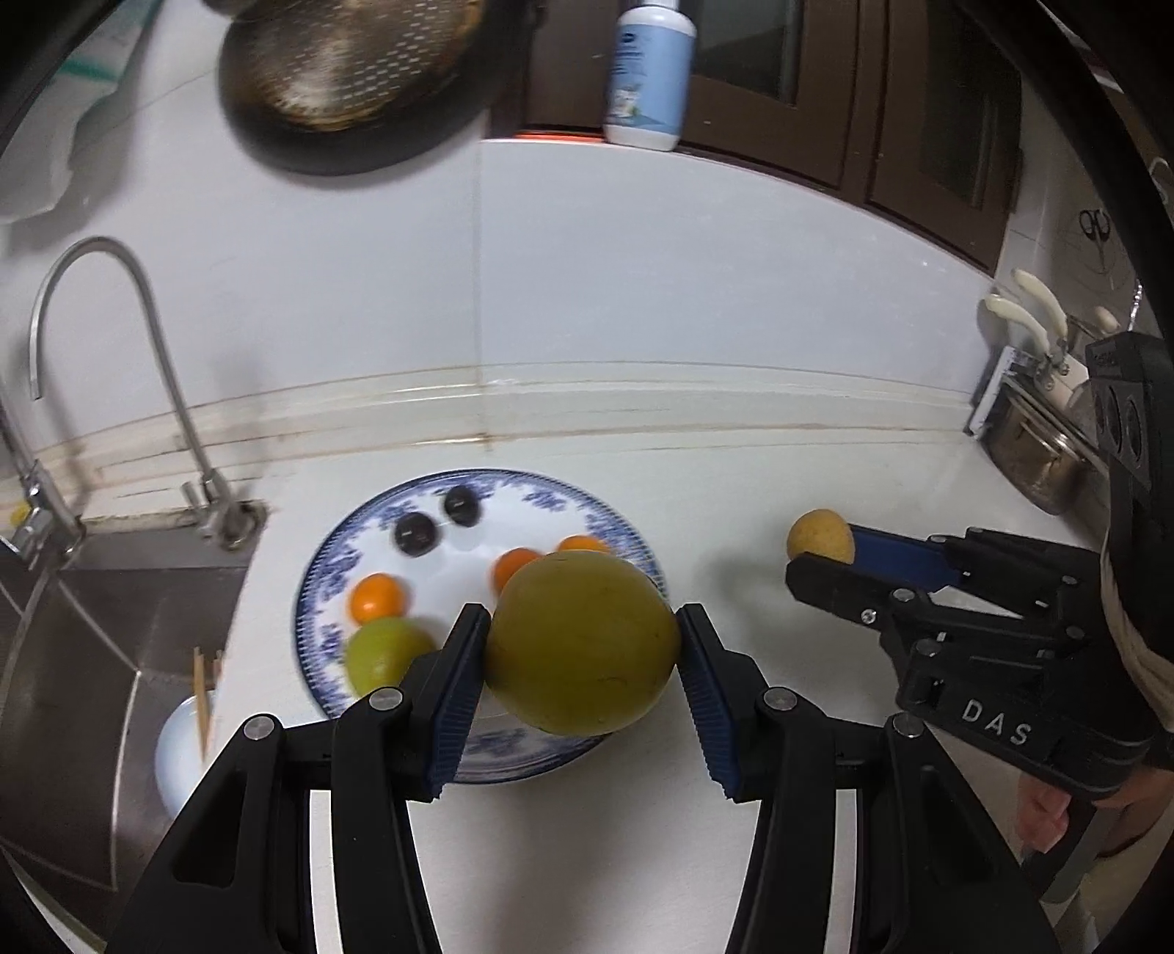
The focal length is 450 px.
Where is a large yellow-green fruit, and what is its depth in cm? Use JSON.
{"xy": [585, 641], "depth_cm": 9.3}
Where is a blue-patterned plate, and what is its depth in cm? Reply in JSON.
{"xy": [536, 511], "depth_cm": 30.7}
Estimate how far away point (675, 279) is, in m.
0.33
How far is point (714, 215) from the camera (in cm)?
29.6
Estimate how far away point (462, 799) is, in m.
0.17
